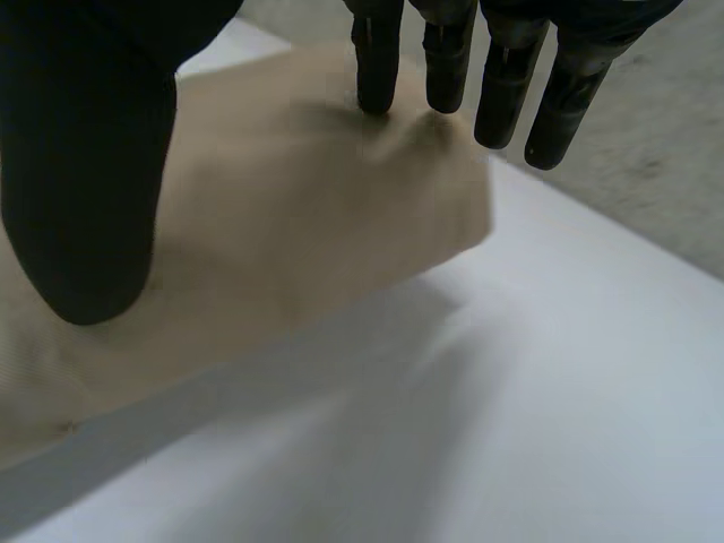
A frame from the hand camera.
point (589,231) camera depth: 493 millimetres
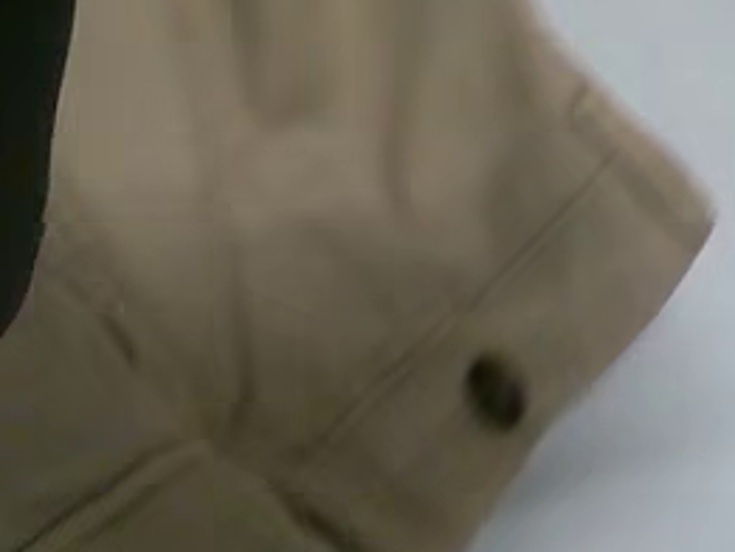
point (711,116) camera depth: 477 millimetres
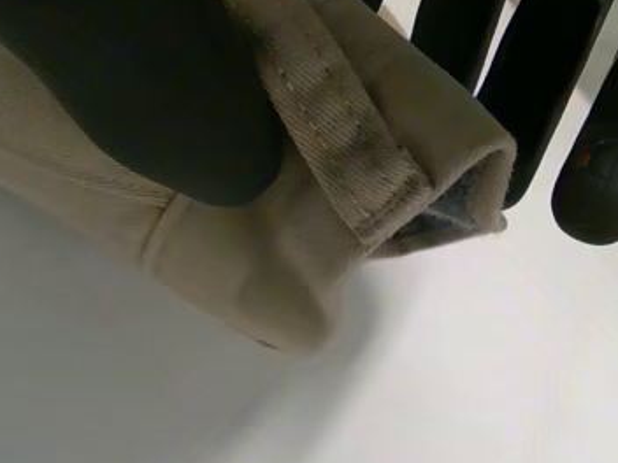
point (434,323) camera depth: 280 millimetres
